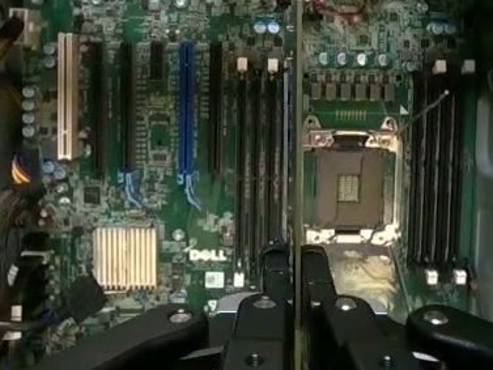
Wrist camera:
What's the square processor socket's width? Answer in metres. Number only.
0.049
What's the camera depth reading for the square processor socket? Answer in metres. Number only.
0.366
